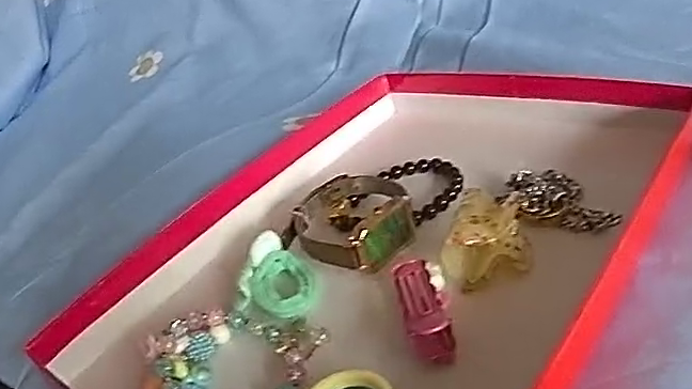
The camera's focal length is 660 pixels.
**Question:** Scanning this image left to right, as in English, would you reach the red tray at (550, 371) after or before the centre?
**Answer:** After

**Question:** If the photo were rotated a quarter turn counterclockwise, would the red tray at (550, 371) end up nearer the bottom or top?
**Answer:** Top

